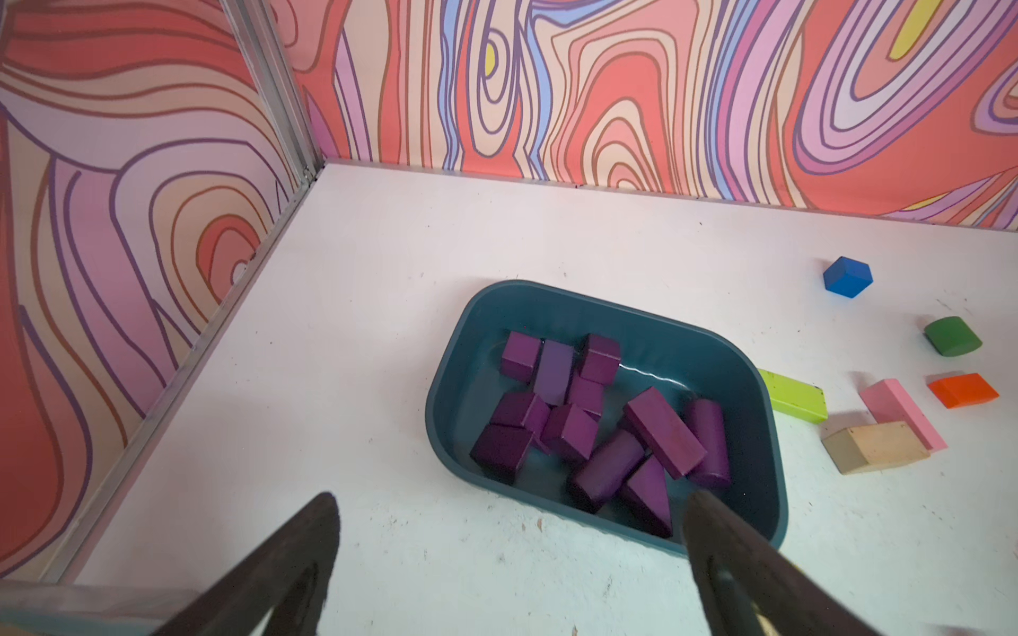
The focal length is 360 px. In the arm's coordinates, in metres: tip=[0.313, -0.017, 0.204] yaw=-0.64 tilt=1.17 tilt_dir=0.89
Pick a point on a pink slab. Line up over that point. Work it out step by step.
Pink slab: pixel (892, 405)
Going straight down, the gripper lands at: (484, 586)
Offset right in the image ~ 0.366 m
Offset up in the image ~ 0.123 m
Image right, in the arm's axes = (cos(yaw), sin(yaw)) = (cos(-0.64), sin(-0.64)) = (0.802, -0.597)
Image up, in the arm's axes = (-sin(yaw), cos(yaw)) = (0.597, 0.802)
Move = offset right * image right + offset up * image up = 0.366 * (0.802, -0.597) + 0.123 * (0.597, 0.802) = (0.367, -0.120) m
Target = tip + move = (0.313, -0.017) + (0.367, -0.120) = (0.680, -0.137) m
Distance to move = sqrt(0.367**2 + (-0.120)**2) = 0.386 m
Lined up before the move (within 0.02 m)? 0.386 >= 0.02, so no
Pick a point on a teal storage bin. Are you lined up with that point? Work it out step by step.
Teal storage bin: pixel (680, 359)
Going straight down, the gripper lands at: (484, 586)
Offset right in the image ~ 0.170 m
Offset up in the image ~ 0.154 m
Image right, in the arm's axes = (cos(yaw), sin(yaw)) = (cos(-0.64), sin(-0.64)) = (0.802, -0.597)
Image up, in the arm's axes = (-sin(yaw), cos(yaw)) = (0.597, 0.802)
Move = offset right * image right + offset up * image up = 0.170 * (0.802, -0.597) + 0.154 * (0.597, 0.802) = (0.228, 0.022) m
Target = tip + move = (0.313, -0.017) + (0.228, 0.022) = (0.541, 0.005) m
Distance to move = sqrt(0.228**2 + 0.022**2) = 0.229 m
Lined up (within 0.02 m)? 0.229 >= 0.02, so no
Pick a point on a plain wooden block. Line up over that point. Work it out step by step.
Plain wooden block: pixel (875, 447)
Going straight down, the gripper lands at: (484, 586)
Offset right in the image ~ 0.314 m
Offset up in the image ~ 0.083 m
Image right, in the arm's axes = (cos(yaw), sin(yaw)) = (cos(-0.64), sin(-0.64)) = (0.802, -0.597)
Image up, in the arm's axes = (-sin(yaw), cos(yaw)) = (0.597, 0.802)
Move = offset right * image right + offset up * image up = 0.314 * (0.802, -0.597) + 0.083 * (0.597, 0.802) = (0.301, -0.121) m
Target = tip + move = (0.313, -0.017) + (0.301, -0.121) = (0.614, -0.138) m
Distance to move = sqrt(0.301**2 + (-0.121)**2) = 0.324 m
Lined up before the move (within 0.02 m)? 0.324 >= 0.02, so no
